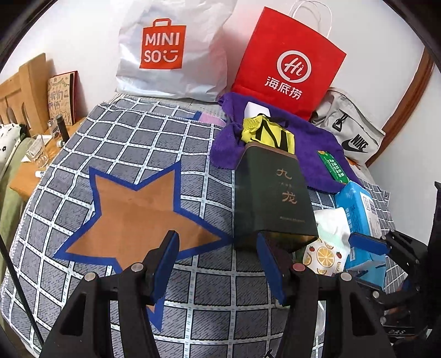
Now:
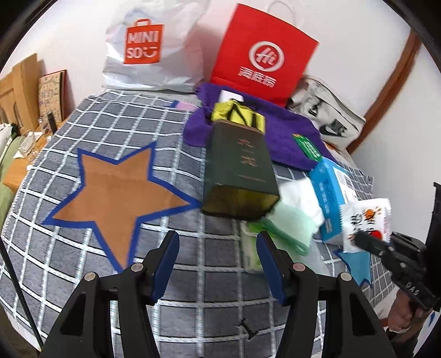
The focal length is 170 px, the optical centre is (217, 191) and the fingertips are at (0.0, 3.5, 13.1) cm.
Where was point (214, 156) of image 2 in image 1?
[251, 190]
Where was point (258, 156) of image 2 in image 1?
[296, 190]
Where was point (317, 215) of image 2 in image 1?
[344, 248]
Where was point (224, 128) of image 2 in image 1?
[258, 154]
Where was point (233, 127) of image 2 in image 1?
[268, 153]
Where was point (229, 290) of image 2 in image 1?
[259, 326]
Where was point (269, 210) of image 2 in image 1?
[302, 247]
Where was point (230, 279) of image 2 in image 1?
[261, 315]
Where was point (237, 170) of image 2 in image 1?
[277, 209]
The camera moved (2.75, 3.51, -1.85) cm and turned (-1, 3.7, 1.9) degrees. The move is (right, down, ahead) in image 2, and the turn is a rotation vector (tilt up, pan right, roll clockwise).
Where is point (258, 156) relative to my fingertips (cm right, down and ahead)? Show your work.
Match in image 1: (296, 190)
Lens distortion: small
Corrected for the turn = (296, 190) rotated by (1, -3.7, -1.9) degrees = (283, 185)
Disparity in y = 185 - 156 = 29 px
Pixels from centre = 185 - 191 = -6 px
Depth = (focal length * move down - pixels from centre * move ahead) / disparity = (170 * 3.51 - (-6) * (-1.85)) / 29 = (596.7 - 11.1) / 29 = 585.6 / 29 = 20.2 cm
Right of the camera ≈ 5.0 cm
Down from the camera ≈ -4.3 cm
From the fingertips = (right, down, depth) - fingertips = (5.0, -4.3, 20.2) - (0.0, 3.5, 13.1) = (5.0, -7.8, 7.1) cm
Would the fingertips close on that exact spot? no
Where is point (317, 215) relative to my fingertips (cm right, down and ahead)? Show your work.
Match in image 1: (344, 248)
Lens distortion: too large to triangulate
Estimated depth ≈ 20.7 cm
Right of the camera ≈ 14.0 cm
Down from the camera ≈ 3.4 cm
From the fingertips = (right, down, depth) - fingertips = (14.0, 3.4, 20.7) - (0.0, 3.5, 13.1) = (14.0, -0.1, 7.6) cm
Would the fingertips close on that exact spot? no
